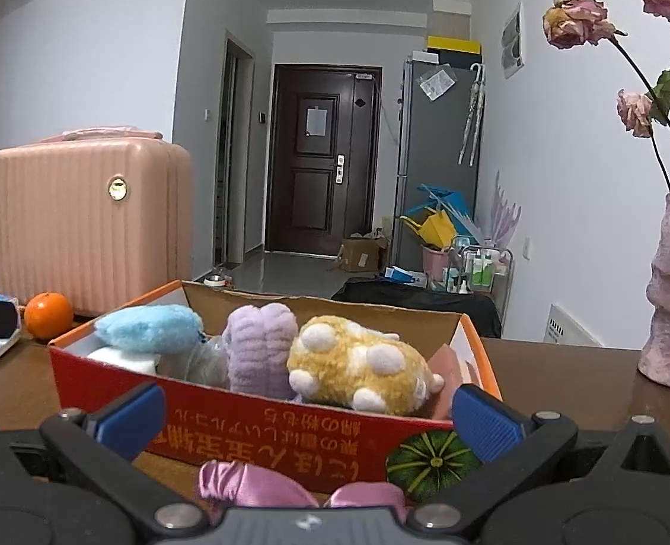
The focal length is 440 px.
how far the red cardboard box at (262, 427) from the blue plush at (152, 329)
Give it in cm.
~11.7 cm
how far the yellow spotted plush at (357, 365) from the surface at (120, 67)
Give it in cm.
~303.8 cm
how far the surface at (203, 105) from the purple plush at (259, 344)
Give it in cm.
~312.1 cm
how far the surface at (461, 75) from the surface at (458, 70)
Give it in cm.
~3.8 cm
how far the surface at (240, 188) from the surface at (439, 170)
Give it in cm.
~187.2 cm
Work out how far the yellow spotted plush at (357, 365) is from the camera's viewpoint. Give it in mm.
~278 mm
